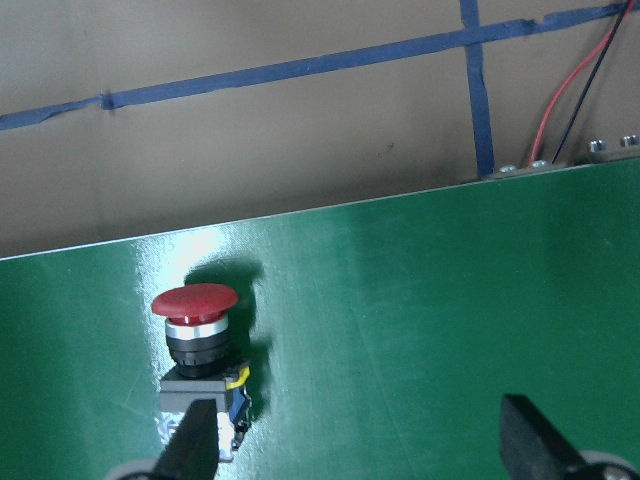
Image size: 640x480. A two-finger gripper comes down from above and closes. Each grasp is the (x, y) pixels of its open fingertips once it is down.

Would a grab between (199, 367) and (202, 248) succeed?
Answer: No

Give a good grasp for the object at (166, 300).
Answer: [[157, 365], [269, 366]]

